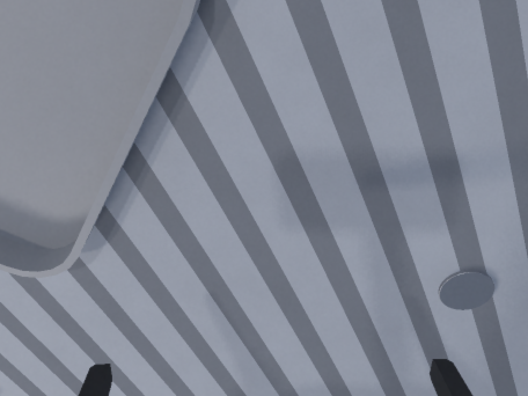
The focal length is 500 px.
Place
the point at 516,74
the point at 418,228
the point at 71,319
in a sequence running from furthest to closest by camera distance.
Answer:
1. the point at 71,319
2. the point at 418,228
3. the point at 516,74

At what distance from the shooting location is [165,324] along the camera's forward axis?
25.9 cm

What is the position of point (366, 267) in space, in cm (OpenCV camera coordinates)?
(4.6, 3.1, 23.0)

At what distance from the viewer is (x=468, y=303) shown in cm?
23.8

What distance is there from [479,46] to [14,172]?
182mm

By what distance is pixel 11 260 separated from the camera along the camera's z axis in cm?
21.9

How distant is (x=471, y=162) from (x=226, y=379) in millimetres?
177

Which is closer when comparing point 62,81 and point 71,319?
point 62,81

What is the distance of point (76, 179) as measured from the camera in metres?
0.20

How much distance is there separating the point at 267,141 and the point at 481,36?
82mm

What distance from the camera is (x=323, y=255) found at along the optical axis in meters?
0.23

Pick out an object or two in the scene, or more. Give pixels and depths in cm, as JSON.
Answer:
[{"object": "coin", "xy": [465, 290], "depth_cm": 23.2}, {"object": "tray", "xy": [20, 111], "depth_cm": 18.8}]

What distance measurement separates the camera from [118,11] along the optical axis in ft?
0.54

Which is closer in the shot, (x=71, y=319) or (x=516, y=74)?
(x=516, y=74)

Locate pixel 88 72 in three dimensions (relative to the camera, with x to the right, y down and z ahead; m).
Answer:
(-0.062, -0.045, 0.178)

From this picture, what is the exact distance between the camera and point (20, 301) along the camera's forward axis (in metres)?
0.25

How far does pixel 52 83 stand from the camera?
181mm

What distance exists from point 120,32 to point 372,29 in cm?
8.4
